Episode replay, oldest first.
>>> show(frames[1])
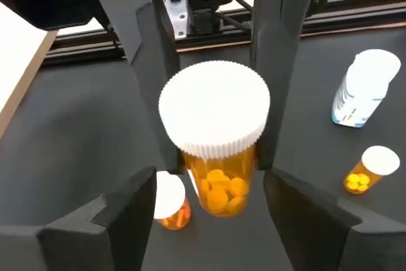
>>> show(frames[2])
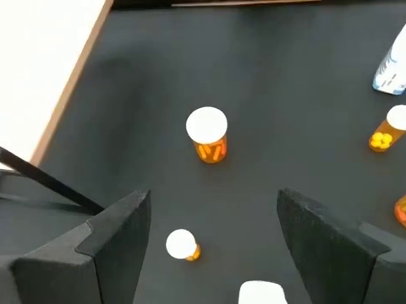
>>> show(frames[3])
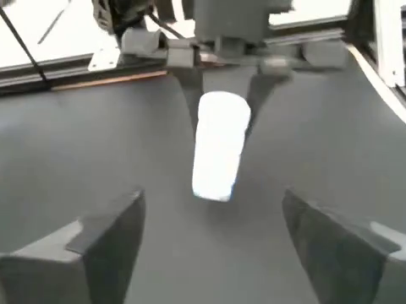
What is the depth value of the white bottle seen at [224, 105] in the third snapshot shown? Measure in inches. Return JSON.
{"estimate_in": 8.7}
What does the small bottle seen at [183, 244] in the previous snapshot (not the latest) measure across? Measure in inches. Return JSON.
{"estimate_in": 1.3}
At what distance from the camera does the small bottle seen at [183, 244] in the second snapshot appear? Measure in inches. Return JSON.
{"estimate_in": 10.3}
